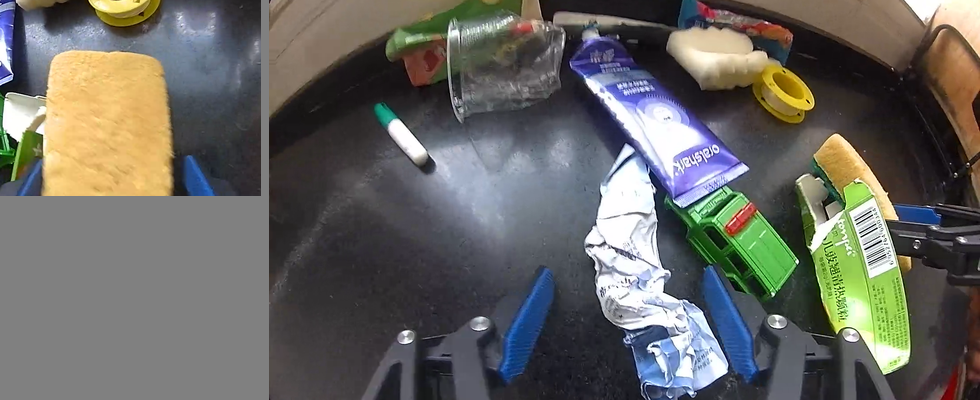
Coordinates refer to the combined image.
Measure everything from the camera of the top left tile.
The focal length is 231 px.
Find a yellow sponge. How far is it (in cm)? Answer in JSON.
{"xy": [107, 144], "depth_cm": 10.5}
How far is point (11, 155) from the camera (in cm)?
15.7
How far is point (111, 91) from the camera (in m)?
0.12
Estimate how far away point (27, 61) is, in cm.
19.2
